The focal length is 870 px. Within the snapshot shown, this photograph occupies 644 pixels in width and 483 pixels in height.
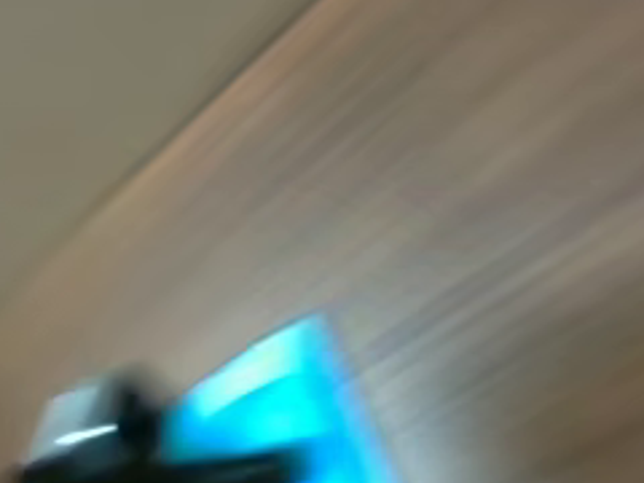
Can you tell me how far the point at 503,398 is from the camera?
0.474 meters

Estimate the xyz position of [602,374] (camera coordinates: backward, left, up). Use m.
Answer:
(-0.448, -0.139, -0.068)

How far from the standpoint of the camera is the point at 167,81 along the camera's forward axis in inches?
24.28

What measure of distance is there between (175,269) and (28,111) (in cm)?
15.1

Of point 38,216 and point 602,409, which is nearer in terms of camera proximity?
point 602,409

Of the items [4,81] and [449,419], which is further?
[4,81]

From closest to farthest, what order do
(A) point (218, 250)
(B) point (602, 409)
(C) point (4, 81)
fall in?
1. (B) point (602, 409)
2. (C) point (4, 81)
3. (A) point (218, 250)

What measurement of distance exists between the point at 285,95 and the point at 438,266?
172 mm

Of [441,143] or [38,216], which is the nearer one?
[441,143]

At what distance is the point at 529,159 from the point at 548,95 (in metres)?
0.036

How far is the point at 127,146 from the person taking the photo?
0.660m

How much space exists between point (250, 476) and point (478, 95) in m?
0.299

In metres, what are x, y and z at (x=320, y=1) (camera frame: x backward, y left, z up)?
(-0.599, 0.003, 0.159)

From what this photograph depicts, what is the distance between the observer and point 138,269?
65.7 cm

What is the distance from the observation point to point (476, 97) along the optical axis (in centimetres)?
51.9

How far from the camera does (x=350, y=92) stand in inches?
22.47

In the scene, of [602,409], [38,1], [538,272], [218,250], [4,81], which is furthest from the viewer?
[218,250]

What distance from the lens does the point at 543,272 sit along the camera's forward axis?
18.72 inches

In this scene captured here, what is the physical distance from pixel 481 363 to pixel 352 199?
0.135 m

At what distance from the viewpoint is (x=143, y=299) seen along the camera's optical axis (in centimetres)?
65.0

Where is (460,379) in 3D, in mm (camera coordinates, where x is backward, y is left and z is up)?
(-491, -76, -78)

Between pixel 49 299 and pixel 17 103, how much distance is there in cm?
20.0

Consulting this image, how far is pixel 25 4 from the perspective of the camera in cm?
51.0
